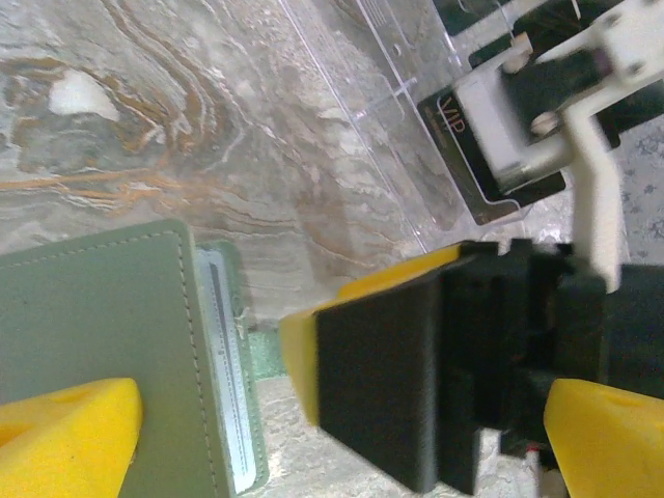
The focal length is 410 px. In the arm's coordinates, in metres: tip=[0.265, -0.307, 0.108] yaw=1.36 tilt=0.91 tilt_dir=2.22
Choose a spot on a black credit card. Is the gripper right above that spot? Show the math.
Black credit card: at (472, 156)
Spot straight below the gripper: (195, 371)
Offset right in the picture ~ 0.152 m
Offset up in the picture ~ 0.122 m
Picture right, in the arm's axes = (cos(yaw), sin(yaw)) = (cos(1.36), sin(1.36)) = (0.209, 0.978)
Picture up, in the arm's axes = (-sin(yaw), cos(yaw)) = (-0.978, 0.209)
Move = offset right * picture right + offset up * picture up = 0.152 * (0.209, 0.978) + 0.122 * (-0.978, 0.209) = (-0.088, 0.174) m
New position = tip + move = (0.265, -0.307) + (-0.088, 0.174) = (0.177, -0.133) m
Length of the move = sqrt((-0.088)**2 + 0.174**2) = 0.195 m
Lined up (within 0.02 m)? 0.195 >= 0.02, so no
